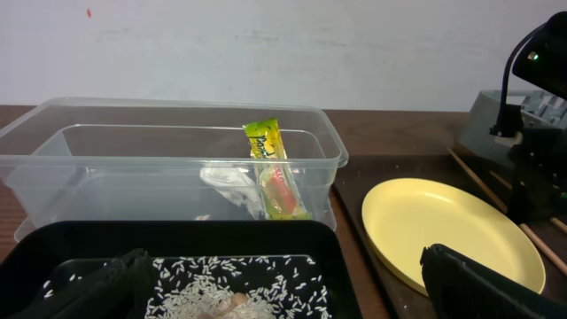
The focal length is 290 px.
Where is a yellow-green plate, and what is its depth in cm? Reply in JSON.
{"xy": [420, 213], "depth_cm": 36.4}
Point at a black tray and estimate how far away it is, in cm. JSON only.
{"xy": [67, 248], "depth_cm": 25.8}
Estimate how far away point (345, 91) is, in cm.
62.3
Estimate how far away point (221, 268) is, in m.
0.273
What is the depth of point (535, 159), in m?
0.306
